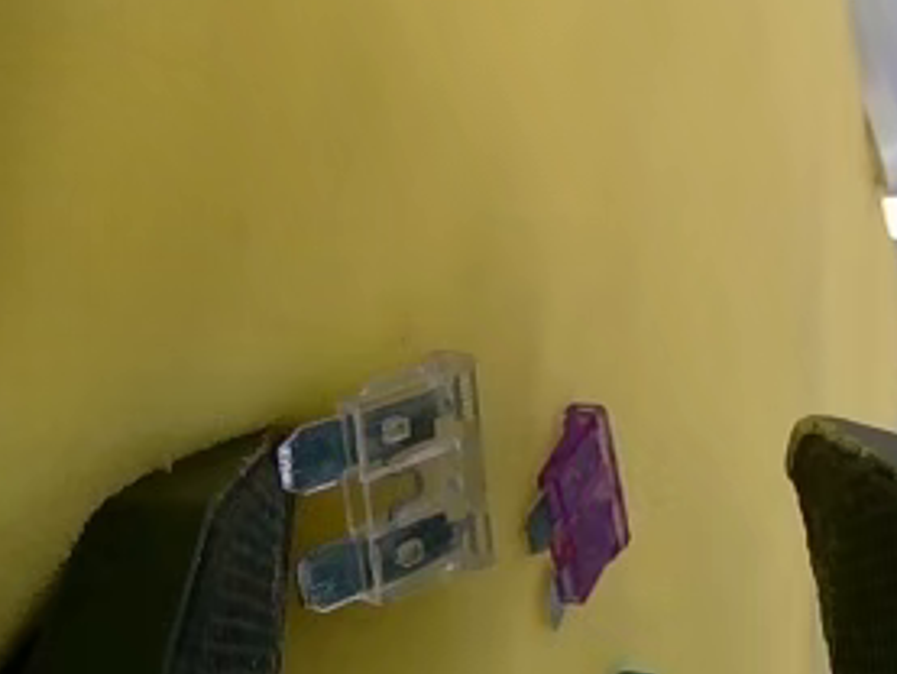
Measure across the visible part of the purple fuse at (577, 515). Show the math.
Real size ≈ 2.3 cm
Edges: (566, 407), (586, 600)
Size in the image = sqrt((586 - 566)^2 + (600 - 407)^2) = 194 px
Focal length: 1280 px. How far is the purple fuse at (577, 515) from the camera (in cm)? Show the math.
Distance = focal length * real size / size in the image = 1280 * 2.3 / 194 = 15.2 cm
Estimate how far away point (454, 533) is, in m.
0.106
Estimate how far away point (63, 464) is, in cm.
7.5
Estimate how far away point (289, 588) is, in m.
0.095
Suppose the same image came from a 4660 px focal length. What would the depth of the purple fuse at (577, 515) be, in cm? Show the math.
Distance = focal length * real size / size in the image = 4660 * 2.3 / 194 = 55.2 cm
